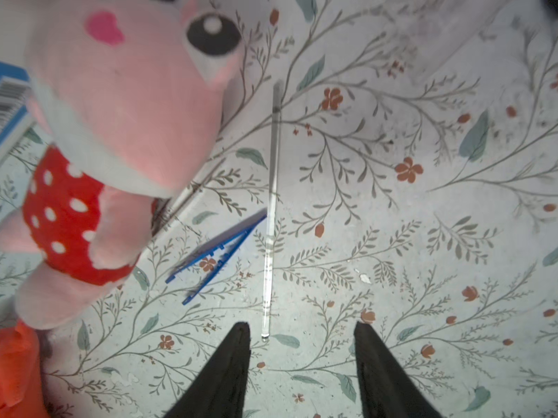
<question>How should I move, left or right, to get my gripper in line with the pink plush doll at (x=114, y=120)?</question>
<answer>left</answer>
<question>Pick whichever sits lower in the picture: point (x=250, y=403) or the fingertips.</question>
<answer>point (x=250, y=403)</answer>
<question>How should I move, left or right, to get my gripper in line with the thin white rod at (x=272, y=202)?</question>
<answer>left</answer>
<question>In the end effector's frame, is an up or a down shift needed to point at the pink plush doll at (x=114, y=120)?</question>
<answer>up</answer>
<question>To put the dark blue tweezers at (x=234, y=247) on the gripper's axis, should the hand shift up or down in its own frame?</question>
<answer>down</answer>
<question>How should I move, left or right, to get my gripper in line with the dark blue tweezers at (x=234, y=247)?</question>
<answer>left</answer>
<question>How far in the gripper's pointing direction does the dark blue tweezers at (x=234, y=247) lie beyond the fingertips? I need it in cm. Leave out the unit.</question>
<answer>9.8</answer>
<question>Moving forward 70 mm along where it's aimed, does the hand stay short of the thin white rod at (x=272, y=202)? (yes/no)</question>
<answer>yes</answer>
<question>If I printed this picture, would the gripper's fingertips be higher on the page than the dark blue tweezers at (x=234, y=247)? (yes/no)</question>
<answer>no</answer>
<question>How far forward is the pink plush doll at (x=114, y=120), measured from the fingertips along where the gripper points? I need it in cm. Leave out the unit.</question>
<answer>5.2</answer>
